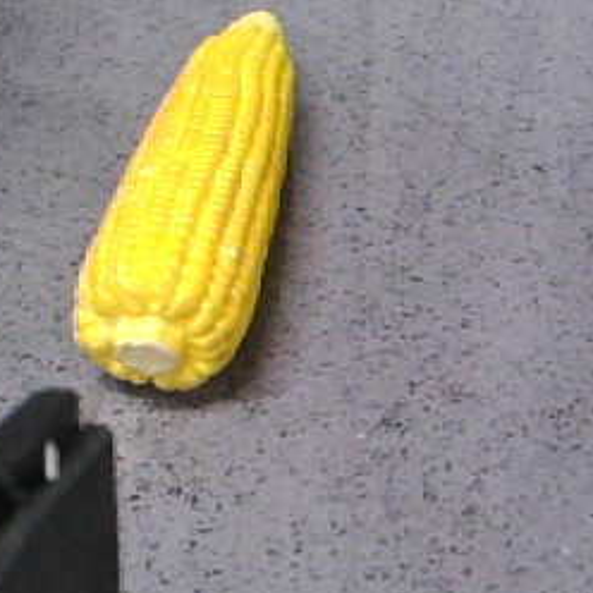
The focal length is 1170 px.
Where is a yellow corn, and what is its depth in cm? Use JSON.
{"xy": [170, 278], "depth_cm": 32.2}
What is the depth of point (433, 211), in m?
0.42
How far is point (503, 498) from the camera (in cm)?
32.2
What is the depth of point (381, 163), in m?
0.44
